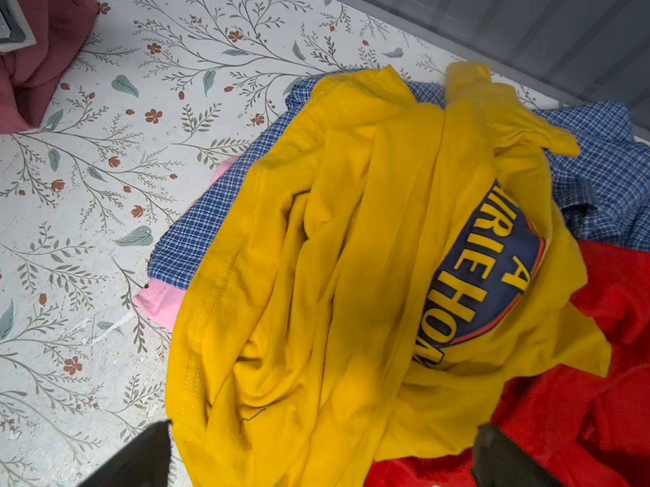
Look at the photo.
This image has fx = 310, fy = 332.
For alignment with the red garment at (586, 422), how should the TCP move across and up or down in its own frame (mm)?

In the gripper's frame, pointing the fingers straight at the red garment at (586, 422) calls for a shift of 197 mm right and 113 mm down.

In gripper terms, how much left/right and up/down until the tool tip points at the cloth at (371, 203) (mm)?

The offset is 32 mm right and 33 mm up.

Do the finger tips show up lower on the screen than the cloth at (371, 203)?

Yes.

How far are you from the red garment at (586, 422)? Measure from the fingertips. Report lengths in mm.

I'd put it at 244 mm.

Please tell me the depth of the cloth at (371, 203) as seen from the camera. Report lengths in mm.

It's about 193 mm away.

